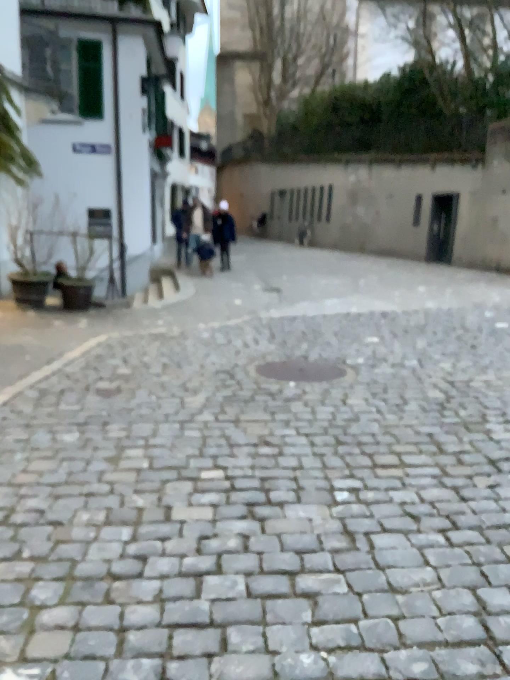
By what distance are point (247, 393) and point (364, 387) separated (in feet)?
2.94

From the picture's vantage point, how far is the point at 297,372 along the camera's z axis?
473 cm

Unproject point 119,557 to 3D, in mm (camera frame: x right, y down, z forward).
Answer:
(-502, 842, 2139)

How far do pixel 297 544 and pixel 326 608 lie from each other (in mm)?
375

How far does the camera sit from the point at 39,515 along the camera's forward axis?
2.44 metres

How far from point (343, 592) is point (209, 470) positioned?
1094mm

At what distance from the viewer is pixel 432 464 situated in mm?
2936

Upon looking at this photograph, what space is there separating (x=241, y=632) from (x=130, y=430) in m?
1.80

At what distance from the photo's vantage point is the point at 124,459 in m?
3.00

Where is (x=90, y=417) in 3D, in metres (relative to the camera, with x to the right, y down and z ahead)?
(-1.04, 0.54, 3.63)

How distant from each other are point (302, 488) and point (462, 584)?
88 cm

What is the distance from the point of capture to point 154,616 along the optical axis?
1.84m

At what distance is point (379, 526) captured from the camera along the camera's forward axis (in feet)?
7.77

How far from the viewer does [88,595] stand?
193 centimetres

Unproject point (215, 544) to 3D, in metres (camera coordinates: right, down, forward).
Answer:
(-0.15, 0.83, 2.23)

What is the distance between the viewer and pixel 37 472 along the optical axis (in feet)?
9.28

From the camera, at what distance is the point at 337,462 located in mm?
2996

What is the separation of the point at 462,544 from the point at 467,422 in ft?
4.66
